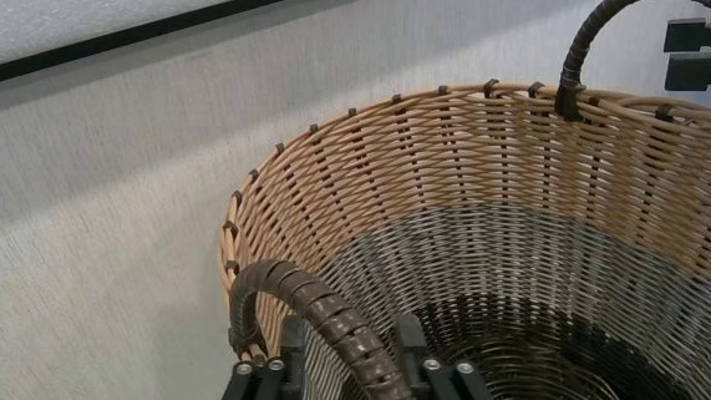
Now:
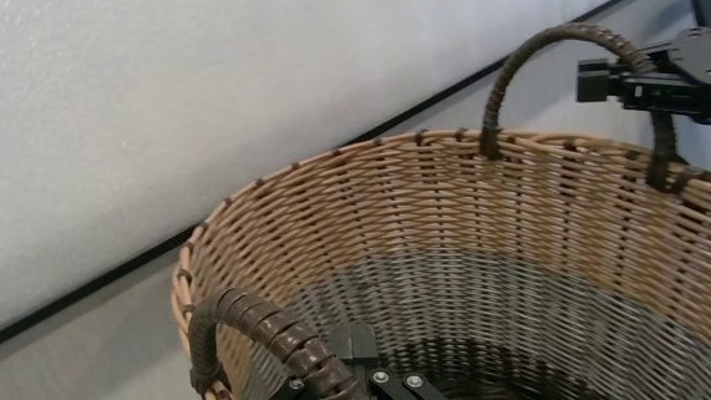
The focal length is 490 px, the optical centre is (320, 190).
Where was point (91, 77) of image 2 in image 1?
out of view
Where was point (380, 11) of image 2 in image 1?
out of view
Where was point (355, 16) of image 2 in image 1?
out of view
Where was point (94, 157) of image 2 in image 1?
out of view
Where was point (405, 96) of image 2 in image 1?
out of view
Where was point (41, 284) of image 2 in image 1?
out of view
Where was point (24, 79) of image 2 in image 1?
out of view
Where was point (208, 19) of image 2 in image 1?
out of view
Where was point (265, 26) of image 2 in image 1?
out of view
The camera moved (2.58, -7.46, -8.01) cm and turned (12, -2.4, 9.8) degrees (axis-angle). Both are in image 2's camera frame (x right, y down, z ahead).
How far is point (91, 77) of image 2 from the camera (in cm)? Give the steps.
Match in image 1: out of view, so can't triangulate
Depth by eye ≈ 41.4 cm
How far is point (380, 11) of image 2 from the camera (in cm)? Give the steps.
Match in image 1: out of view, so can't triangulate
Depth by eye ≈ 57.5 cm
